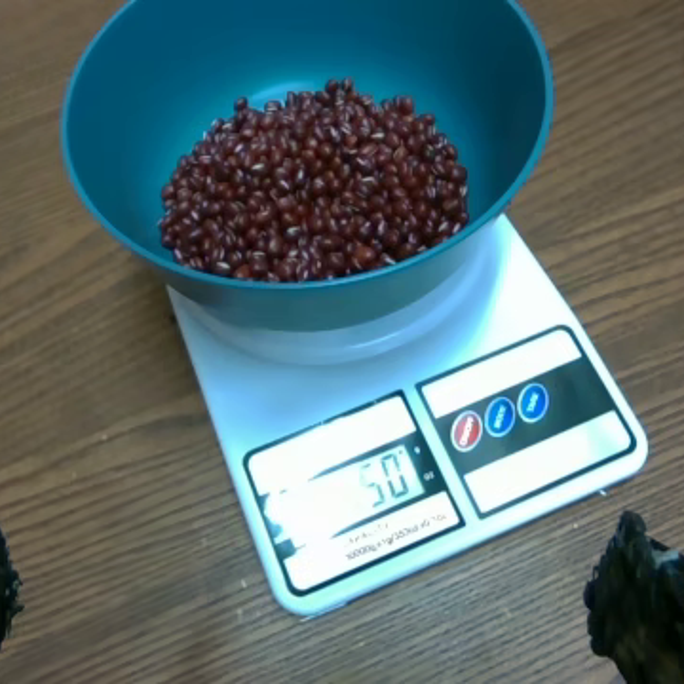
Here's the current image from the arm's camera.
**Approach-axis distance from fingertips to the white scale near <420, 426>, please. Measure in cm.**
12.9 cm

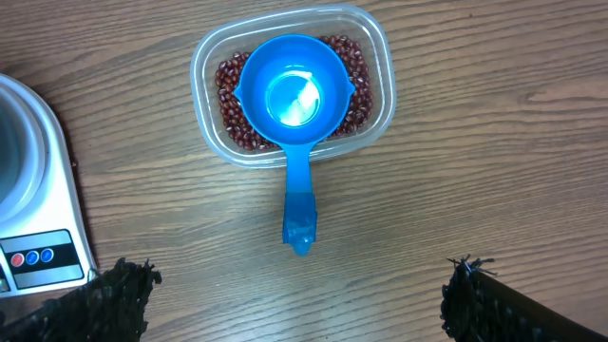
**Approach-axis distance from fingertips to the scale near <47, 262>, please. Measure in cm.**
16.2 cm

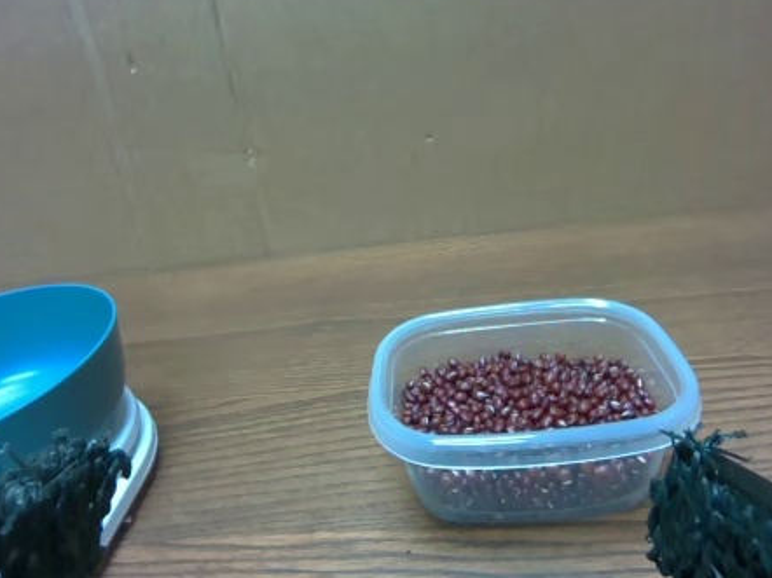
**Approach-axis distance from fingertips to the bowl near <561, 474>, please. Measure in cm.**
12.0 cm

